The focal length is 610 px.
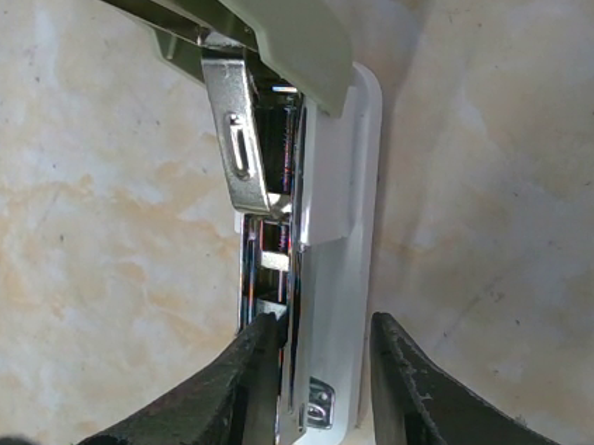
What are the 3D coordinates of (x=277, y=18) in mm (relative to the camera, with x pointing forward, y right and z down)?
(108, -3, -36)

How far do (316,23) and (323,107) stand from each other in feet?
0.059

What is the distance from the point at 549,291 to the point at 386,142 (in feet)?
0.178

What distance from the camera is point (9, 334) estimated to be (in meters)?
0.255

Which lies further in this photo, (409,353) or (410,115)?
(410,115)

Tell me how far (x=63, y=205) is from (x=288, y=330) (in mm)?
119

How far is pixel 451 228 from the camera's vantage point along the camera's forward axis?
0.148 metres

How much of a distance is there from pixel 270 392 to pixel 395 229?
59 millimetres

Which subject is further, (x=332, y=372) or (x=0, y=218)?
(x=0, y=218)

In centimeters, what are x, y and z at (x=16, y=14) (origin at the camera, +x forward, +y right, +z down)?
(22.7, -10.0, -7.5)

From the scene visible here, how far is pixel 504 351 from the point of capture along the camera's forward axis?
0.474 feet

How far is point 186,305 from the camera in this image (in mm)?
200

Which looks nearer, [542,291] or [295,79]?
[295,79]

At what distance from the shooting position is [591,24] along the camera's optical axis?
126mm

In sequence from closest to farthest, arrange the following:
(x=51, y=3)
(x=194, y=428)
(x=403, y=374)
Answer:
(x=194, y=428) < (x=403, y=374) < (x=51, y=3)

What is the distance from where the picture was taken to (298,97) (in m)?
0.130

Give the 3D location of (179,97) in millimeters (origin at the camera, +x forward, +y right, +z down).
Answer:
(191, -36, -38)

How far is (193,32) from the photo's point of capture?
123mm

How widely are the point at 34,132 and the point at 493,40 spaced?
16.8 centimetres

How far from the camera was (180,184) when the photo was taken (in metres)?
0.194

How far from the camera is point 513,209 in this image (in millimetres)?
140

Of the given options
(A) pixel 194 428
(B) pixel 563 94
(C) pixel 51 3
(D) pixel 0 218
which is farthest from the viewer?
(D) pixel 0 218

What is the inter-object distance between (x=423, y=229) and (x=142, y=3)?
0.083 meters
